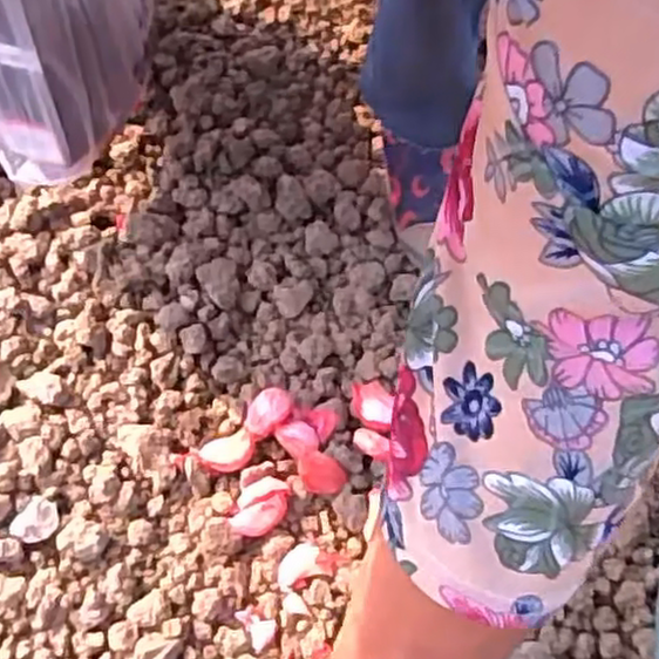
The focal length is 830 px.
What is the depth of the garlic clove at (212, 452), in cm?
44.2
